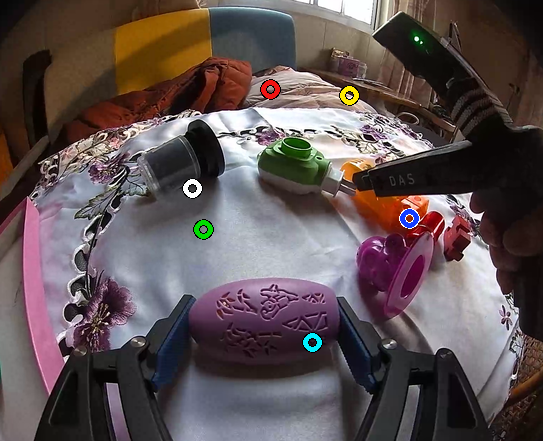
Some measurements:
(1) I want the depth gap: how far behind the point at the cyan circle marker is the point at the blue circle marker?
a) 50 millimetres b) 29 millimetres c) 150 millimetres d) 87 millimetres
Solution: d
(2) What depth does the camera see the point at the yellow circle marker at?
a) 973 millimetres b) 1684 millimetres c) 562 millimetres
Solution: c
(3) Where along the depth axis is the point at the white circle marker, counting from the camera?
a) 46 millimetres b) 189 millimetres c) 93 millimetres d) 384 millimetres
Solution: b
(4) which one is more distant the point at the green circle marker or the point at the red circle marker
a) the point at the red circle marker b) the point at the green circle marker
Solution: a
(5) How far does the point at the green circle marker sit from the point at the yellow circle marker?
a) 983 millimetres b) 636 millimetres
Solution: b
